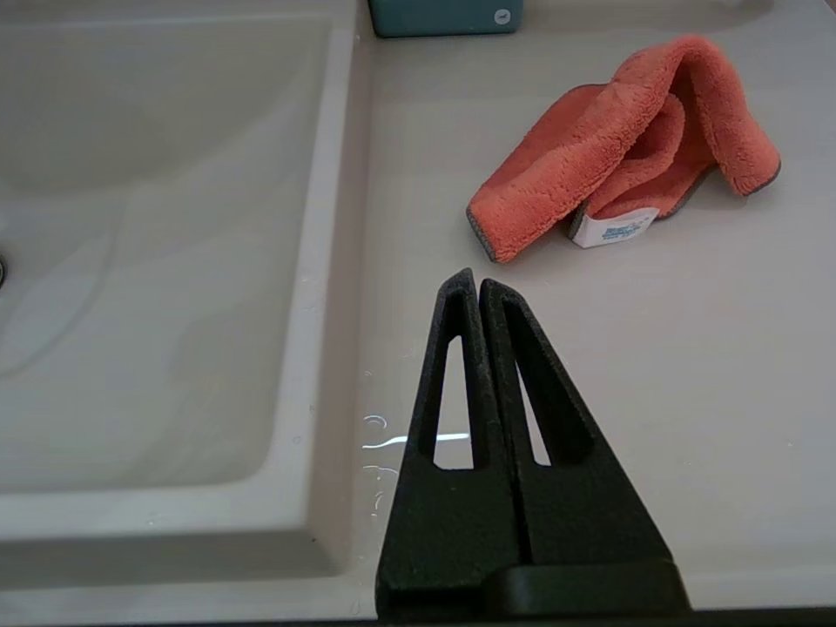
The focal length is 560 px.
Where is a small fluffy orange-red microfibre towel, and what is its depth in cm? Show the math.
Position in the image: (623, 144)
Opposite edges: (475, 193), (745, 105)
Span in pixels = sqrt((745 - 475)^2 + (193 - 105)^2) = 284 px
Actual span ≈ 15.1 cm
Depth = focal length * actual span / span in pixels = 560 * 15.1 / 284 = 29.8 cm
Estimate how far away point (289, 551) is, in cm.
20.0
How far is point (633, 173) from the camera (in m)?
0.299
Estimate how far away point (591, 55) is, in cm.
44.4
